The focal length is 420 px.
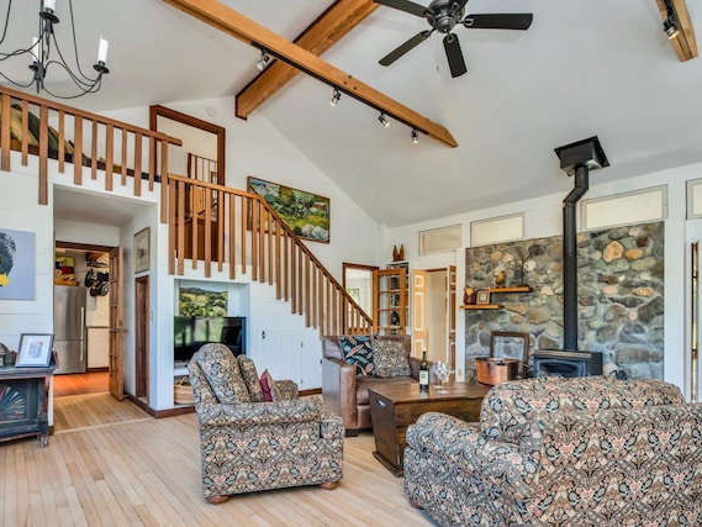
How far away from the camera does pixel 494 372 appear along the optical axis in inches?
220

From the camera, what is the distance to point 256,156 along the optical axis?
725 centimetres

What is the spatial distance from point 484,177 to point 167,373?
5.04 m

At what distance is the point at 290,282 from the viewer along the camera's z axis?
248 inches

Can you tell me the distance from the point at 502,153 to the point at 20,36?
5332 mm

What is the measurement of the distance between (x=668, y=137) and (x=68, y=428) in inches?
280

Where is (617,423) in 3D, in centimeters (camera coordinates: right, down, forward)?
(117, 70, 187)

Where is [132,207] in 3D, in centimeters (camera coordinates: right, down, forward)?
(-280, -71, 532)

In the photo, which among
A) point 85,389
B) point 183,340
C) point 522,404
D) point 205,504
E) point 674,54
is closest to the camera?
point 522,404

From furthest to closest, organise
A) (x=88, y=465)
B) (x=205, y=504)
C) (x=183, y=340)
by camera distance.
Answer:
(x=183, y=340) > (x=88, y=465) > (x=205, y=504)

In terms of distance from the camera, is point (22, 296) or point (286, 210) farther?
point (286, 210)

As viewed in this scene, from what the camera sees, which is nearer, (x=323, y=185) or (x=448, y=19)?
(x=448, y=19)

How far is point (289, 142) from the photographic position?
7.67 m

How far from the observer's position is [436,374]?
12.7 ft

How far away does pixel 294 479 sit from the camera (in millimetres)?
2849

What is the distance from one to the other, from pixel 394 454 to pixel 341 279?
5030mm

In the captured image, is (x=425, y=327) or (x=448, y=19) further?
(x=425, y=327)

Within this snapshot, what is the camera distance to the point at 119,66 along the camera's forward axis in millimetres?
4534

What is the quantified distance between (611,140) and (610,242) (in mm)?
1274

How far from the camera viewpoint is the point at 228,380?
2.82 meters

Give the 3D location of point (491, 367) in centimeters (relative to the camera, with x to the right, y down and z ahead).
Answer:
(186, 137, 561)

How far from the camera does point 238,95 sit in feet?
23.0

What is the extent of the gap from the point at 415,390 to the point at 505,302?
323 cm
